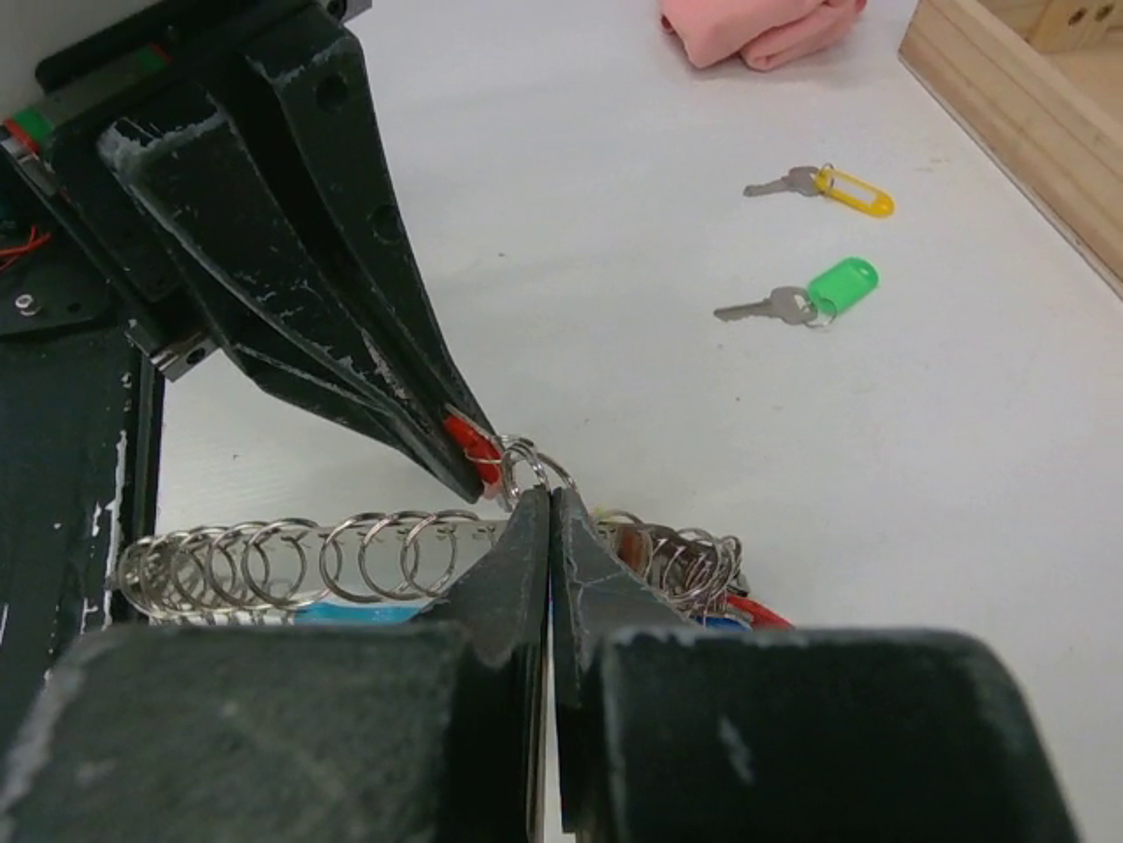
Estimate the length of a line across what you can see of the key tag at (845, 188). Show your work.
Actual span ≈ 4.9 cm
Edge pixels: (816, 174), (891, 211)
Span in pixels = √((891 − 816)² + (211 − 174)²) = 84 px
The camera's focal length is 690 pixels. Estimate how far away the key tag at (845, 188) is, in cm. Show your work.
Distance from the camera = focal length × actual span ÷ span in pixels = 690 × 4.9 ÷ 84 = 40.3 cm
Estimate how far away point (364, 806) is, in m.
0.029
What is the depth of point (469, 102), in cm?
44.8
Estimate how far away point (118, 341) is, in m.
0.337
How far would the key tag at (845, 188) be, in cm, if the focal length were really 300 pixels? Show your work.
Distance from the camera = focal length × actual span ÷ span in pixels = 300 × 4.9 ÷ 84 = 17.5 cm
